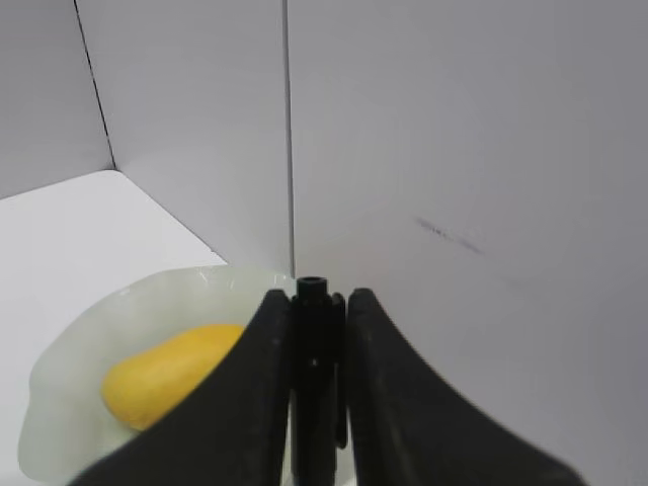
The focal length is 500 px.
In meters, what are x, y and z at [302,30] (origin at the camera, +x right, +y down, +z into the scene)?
(-0.014, -0.115, 0.296)

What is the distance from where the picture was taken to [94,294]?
1.527 ft

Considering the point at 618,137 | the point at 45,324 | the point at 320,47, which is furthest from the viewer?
the point at 45,324

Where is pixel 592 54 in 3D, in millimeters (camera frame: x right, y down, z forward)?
(98, -63, 184)

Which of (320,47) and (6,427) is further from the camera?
(6,427)

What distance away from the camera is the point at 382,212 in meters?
0.305

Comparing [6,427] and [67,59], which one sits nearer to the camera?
[6,427]

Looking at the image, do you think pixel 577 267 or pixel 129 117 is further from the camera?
pixel 129 117

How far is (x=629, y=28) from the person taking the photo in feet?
0.565

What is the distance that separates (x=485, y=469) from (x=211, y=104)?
0.396 m

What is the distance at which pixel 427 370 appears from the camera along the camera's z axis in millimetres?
85

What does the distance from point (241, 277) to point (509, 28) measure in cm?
29.2

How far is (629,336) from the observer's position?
215 millimetres

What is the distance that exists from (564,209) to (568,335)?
0.065 metres

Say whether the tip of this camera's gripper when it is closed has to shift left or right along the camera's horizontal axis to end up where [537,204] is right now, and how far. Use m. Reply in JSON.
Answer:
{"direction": "right", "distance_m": 0.096}

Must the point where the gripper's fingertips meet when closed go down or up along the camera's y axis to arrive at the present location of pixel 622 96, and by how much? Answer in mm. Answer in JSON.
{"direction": "up", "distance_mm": 72}

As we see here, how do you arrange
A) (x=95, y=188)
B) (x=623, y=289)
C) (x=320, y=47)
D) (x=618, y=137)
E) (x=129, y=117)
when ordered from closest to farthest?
(x=618, y=137) < (x=623, y=289) < (x=320, y=47) < (x=129, y=117) < (x=95, y=188)

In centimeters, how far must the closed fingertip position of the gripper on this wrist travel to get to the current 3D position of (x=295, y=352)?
1.3

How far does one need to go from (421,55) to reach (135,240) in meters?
0.400

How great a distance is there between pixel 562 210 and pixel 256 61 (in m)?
0.222

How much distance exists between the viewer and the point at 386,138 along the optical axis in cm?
27.8

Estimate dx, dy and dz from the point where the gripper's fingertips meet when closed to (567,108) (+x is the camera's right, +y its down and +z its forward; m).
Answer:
(0.097, -0.071, 0.077)

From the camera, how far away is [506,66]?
0.210 meters

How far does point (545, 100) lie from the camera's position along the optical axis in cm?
20.4

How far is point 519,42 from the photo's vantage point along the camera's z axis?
0.202m

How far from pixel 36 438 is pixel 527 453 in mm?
327

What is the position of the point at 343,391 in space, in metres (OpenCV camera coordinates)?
(0.004, 0.038, 0.112)
